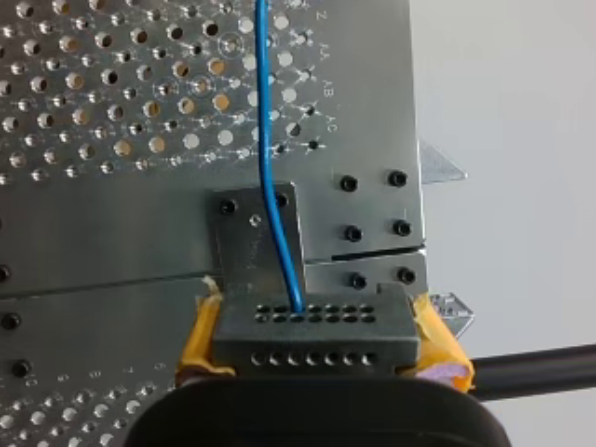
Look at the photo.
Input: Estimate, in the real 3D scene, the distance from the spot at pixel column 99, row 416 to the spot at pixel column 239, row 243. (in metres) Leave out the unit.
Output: 0.143
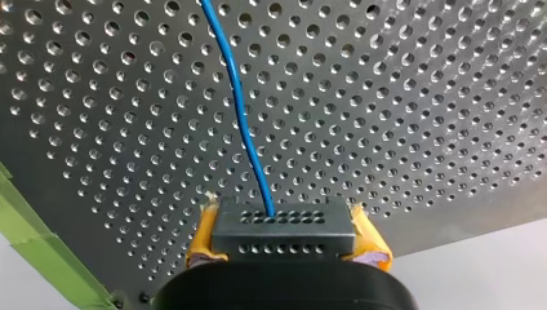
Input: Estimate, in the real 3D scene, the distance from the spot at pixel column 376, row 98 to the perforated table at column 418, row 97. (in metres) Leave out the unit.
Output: 0.033
